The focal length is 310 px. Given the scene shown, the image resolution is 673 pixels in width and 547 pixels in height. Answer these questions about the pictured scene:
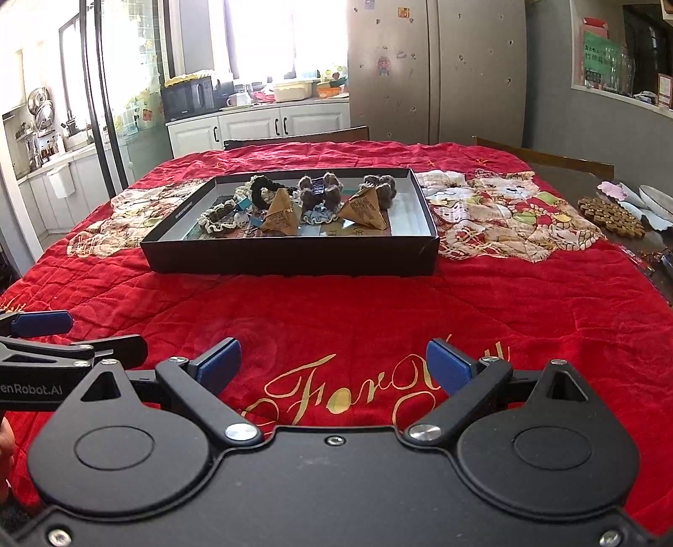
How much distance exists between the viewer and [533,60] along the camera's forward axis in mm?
1093

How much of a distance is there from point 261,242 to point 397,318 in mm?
141

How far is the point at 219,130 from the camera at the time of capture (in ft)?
6.178

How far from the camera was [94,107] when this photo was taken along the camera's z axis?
4.241 feet

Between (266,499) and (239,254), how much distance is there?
27.6cm

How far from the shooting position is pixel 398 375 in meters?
0.201

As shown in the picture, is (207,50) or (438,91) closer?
(438,91)

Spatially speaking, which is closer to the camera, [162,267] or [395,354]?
[395,354]

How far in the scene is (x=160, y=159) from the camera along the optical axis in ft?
6.646

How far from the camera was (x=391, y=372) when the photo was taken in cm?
20.4

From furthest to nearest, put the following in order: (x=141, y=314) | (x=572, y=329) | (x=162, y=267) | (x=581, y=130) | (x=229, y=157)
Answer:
(x=581, y=130)
(x=229, y=157)
(x=162, y=267)
(x=141, y=314)
(x=572, y=329)

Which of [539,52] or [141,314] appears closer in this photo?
[141,314]

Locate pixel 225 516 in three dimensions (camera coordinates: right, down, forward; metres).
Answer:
(-0.017, 0.038, 0.034)

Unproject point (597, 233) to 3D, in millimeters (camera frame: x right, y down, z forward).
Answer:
(378, -46, 330)

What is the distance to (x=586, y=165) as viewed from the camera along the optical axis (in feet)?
2.197

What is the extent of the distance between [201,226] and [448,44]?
142.9 cm

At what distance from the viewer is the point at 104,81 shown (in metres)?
1.274

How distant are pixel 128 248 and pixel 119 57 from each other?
208.1 cm

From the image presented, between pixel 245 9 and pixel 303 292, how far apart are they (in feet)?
8.425

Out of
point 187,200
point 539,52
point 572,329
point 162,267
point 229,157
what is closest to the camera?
point 572,329

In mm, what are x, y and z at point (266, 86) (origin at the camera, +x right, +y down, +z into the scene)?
(-503, -1305, 1986)

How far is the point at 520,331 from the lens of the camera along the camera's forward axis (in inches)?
8.61

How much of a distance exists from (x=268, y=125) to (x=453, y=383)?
202.1 cm
